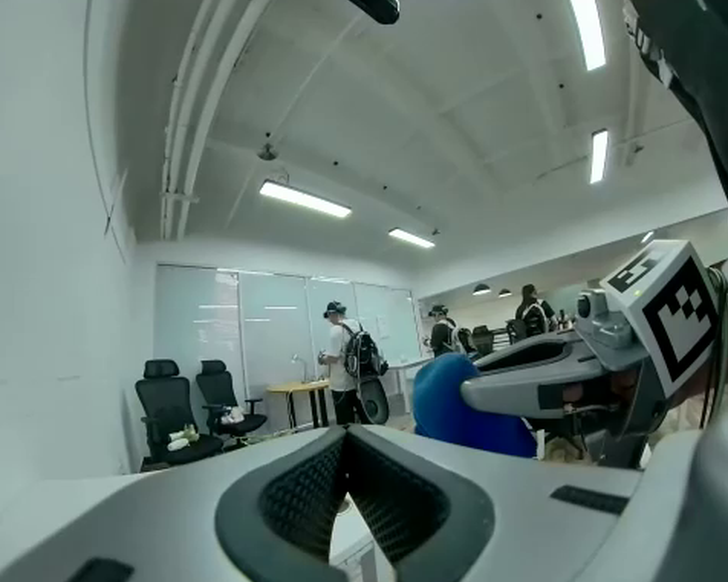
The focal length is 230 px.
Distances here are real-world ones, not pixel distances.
Tell me how far it is between point (143, 318) and point (190, 318).
Answer: approx. 0.56 m
Tell me how far it is between point (317, 234) and point (207, 165).
Answer: approx. 2.10 m
Tell me how far it is between point (525, 245) and point (352, 179).
Answer: approx. 3.60 m
Give the depth of point (240, 405) relative to the camera.
Answer: approx. 2.47 m
Which has the lower depth value, point (190, 318) or point (143, 318)?
Answer: point (143, 318)
Guess how far point (207, 165) is from the lens.
Answer: approx. 2.39 m
